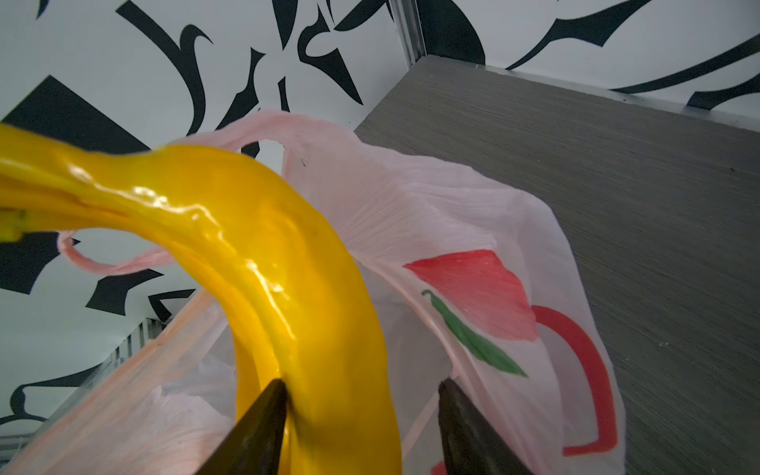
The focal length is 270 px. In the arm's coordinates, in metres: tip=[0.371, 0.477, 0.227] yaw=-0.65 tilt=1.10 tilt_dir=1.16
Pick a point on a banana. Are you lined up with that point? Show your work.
Banana: pixel (288, 267)
Going straight down, the gripper lands at: (359, 391)
Gap right in the picture ≈ -0.002 m
Gap up in the picture ≈ 0.025 m
Picture right, in the arm's axes = (cos(yaw), sin(yaw)) = (cos(-0.65), sin(-0.65)) = (0.796, -0.605)
Picture up, in the arm's axes = (-sin(yaw), cos(yaw)) = (0.605, 0.796)
Move = gap right × picture right + gap up × picture up = -0.002 × (0.796, -0.605) + 0.025 × (0.605, 0.796) = (0.014, 0.021) m
Target = tip + move = (0.371, 0.477) + (0.014, 0.021) = (0.385, 0.498) m
Distance to move = √(0.014² + 0.021²) = 0.025 m
Lined up (within 0.02 m)? 0.025 ≥ 0.02, so no
